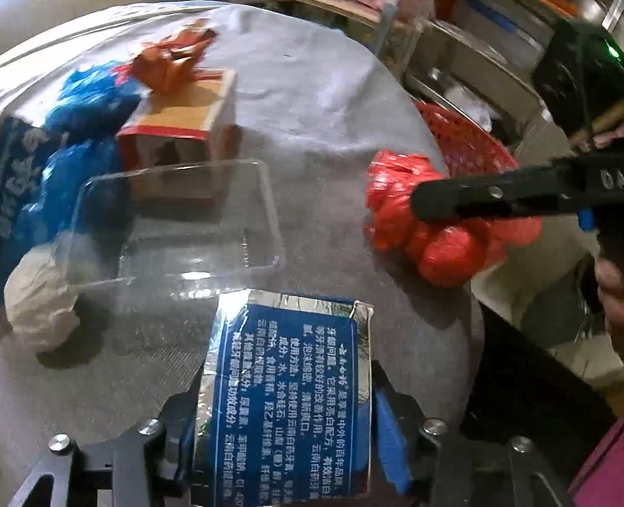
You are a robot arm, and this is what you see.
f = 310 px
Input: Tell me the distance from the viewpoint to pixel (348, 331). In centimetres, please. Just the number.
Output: 9.8
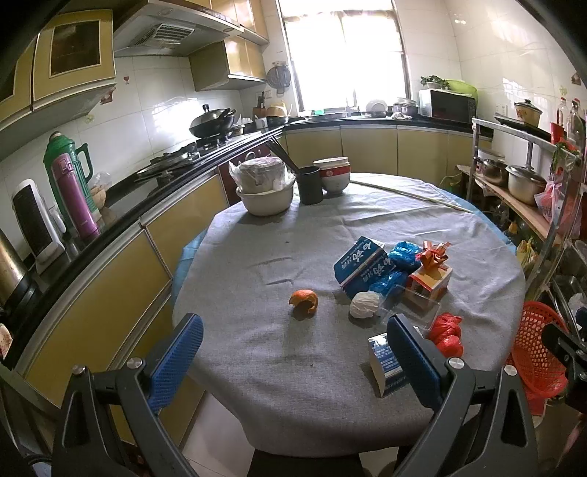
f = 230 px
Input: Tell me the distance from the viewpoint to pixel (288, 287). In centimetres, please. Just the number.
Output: 40.7
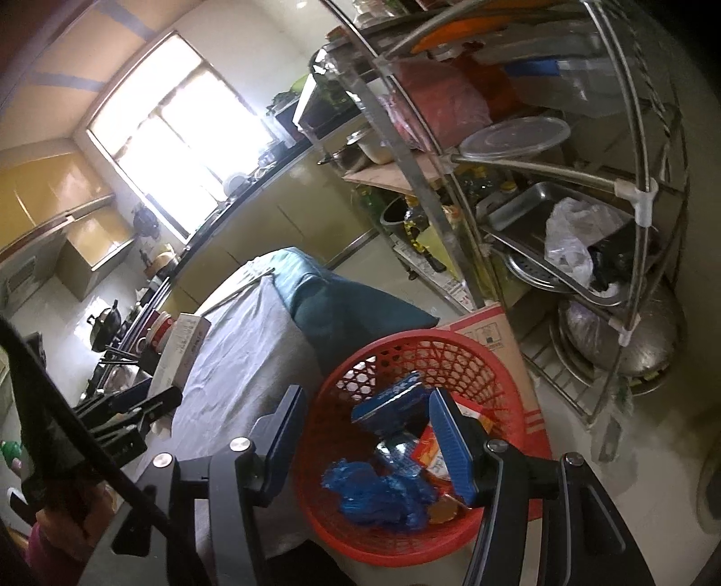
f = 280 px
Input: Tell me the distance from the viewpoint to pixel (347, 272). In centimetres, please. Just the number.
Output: 167.8
